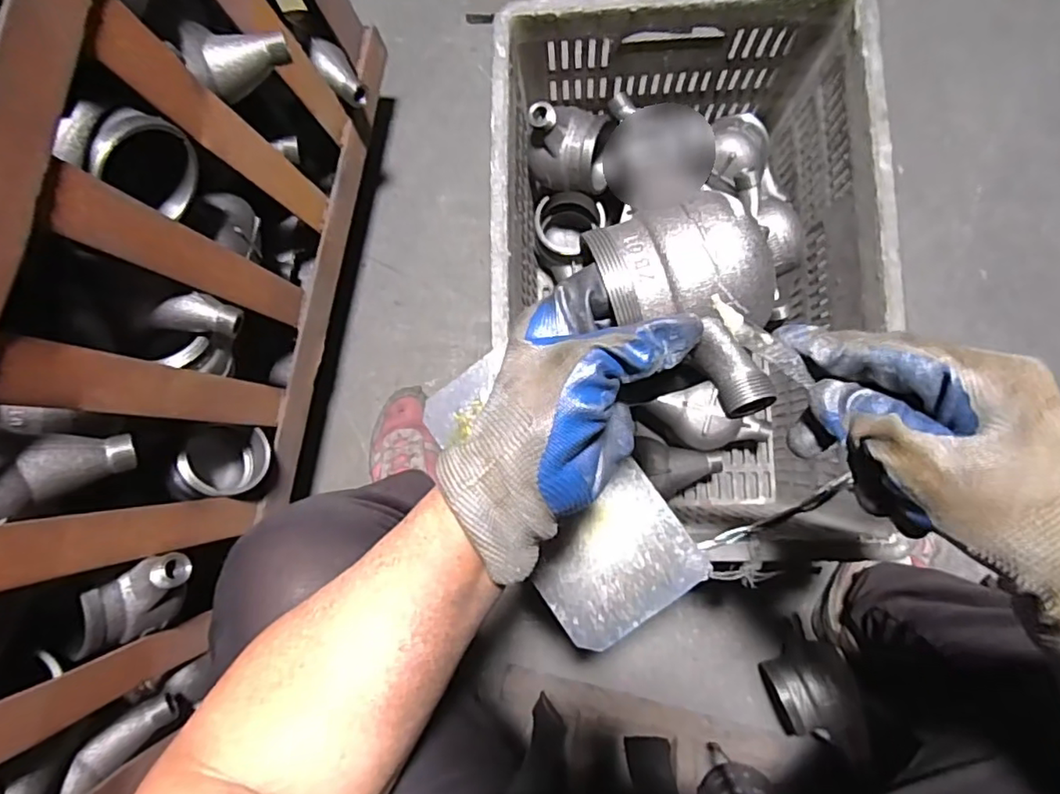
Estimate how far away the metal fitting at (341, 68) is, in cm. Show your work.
Edges: (314, 37), (360, 108)
Physical span ~ 8.5 cm
Span in the image = sqrt((360 - 314)**2 + (108 - 37)**2) = 85 px
Focal length ~ 590 px
Depth = focal length * physical span / span in the image = 590 * 8.5 / 85 = 59.0 cm
